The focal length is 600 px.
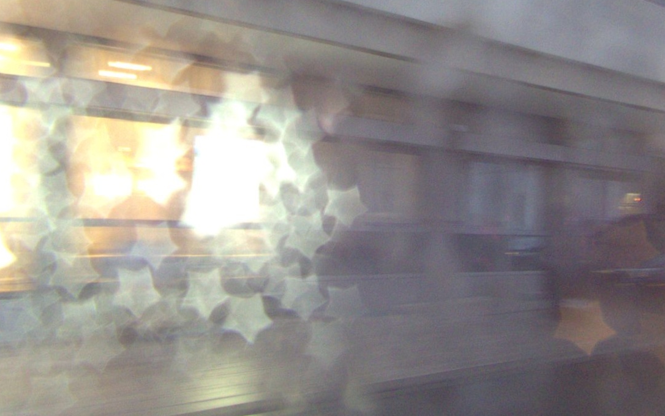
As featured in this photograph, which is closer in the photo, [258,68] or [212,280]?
[212,280]

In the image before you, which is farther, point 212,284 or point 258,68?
point 258,68

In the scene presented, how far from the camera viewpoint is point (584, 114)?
12.8 metres

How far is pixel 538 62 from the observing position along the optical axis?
9.74 m

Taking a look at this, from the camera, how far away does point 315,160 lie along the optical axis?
965cm

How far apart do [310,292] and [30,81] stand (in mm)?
4833

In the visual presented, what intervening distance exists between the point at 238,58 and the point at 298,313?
359cm

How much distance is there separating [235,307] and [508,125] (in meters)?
6.93

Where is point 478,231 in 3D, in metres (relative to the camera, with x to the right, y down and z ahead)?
(2.63, 0.42, 11.53)

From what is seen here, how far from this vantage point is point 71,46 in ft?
22.9

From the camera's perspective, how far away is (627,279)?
8.67 meters

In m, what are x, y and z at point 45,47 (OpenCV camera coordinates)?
(-3.39, -1.83, 6.77)

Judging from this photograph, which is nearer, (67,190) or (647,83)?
(67,190)

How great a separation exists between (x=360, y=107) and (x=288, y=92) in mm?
1555

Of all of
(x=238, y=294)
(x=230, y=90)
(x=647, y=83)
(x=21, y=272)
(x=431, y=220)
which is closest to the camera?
(x=21, y=272)

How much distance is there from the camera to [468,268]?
11.3m

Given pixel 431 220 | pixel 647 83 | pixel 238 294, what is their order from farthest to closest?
1. pixel 647 83
2. pixel 431 220
3. pixel 238 294

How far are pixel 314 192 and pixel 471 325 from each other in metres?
3.03

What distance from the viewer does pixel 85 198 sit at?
7405mm

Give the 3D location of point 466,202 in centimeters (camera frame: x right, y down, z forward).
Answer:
(250, -10, 1190)

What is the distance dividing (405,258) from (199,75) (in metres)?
4.67

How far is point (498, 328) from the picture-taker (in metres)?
8.19

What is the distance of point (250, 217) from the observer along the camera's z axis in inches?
338
